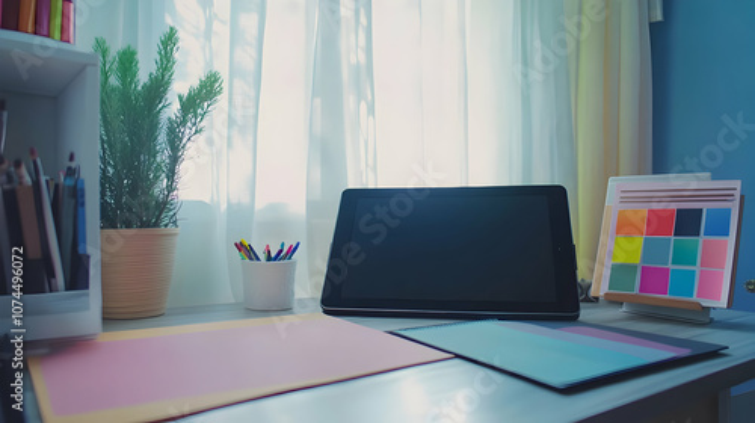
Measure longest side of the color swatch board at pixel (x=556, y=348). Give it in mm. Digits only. 292
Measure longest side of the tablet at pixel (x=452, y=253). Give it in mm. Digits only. 279
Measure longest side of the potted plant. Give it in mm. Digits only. 318
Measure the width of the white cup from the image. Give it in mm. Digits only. 61
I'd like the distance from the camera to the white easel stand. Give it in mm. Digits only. 724
